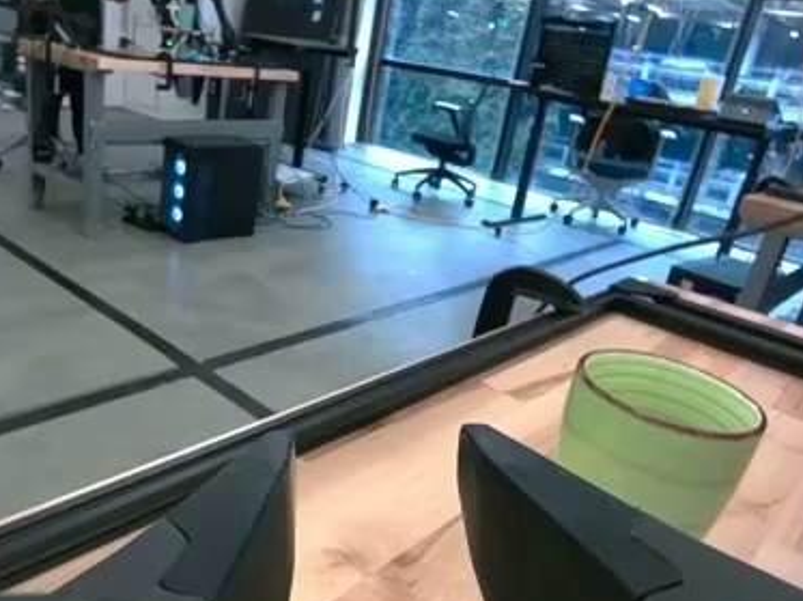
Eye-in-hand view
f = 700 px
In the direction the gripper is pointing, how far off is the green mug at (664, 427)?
18.0 centimetres.
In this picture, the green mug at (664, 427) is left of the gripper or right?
Confirmed: right.
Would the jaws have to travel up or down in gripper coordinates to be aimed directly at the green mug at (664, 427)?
Shift down.
